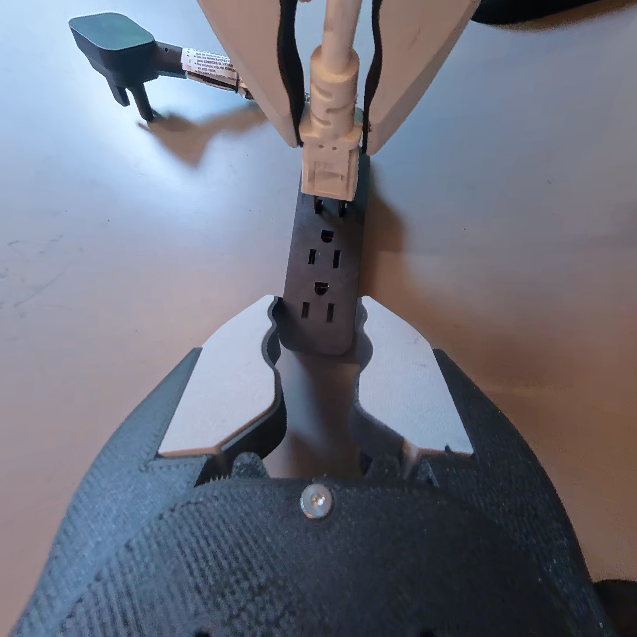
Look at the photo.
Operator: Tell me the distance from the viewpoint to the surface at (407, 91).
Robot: 8.0 cm.
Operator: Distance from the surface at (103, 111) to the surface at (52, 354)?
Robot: 16.9 cm.
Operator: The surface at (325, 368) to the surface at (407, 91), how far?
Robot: 12.4 cm.
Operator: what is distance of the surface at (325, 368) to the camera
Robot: 15.5 cm.
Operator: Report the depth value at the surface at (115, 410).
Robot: 15.4 cm.
